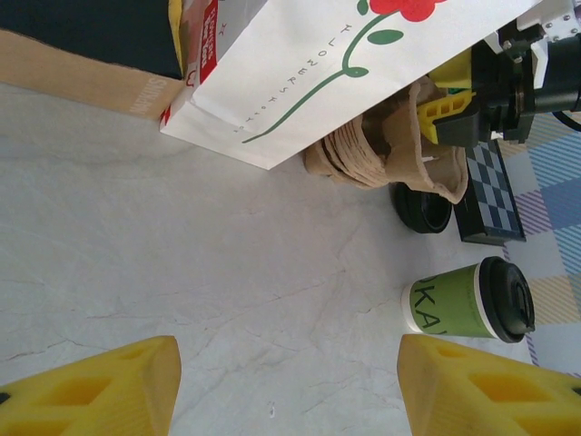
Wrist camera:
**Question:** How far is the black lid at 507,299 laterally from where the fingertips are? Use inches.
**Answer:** Right 8.5 in

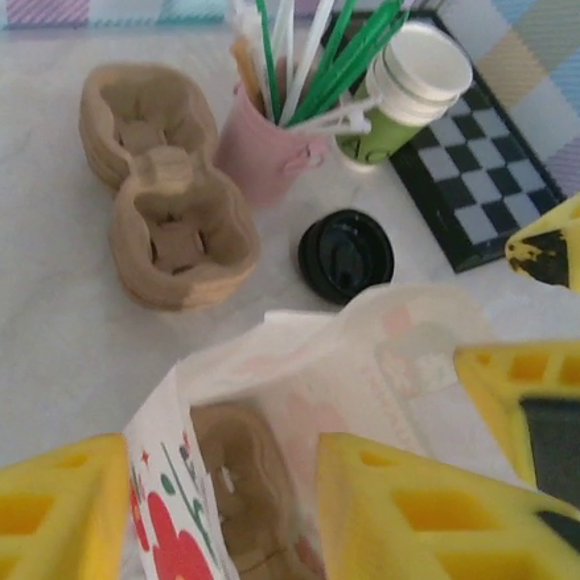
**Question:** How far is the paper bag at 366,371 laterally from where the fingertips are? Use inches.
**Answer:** Right 2.8 in

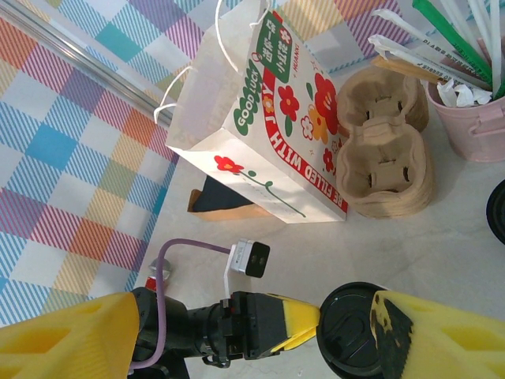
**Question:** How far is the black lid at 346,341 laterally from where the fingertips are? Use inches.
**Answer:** Right 3.4 in

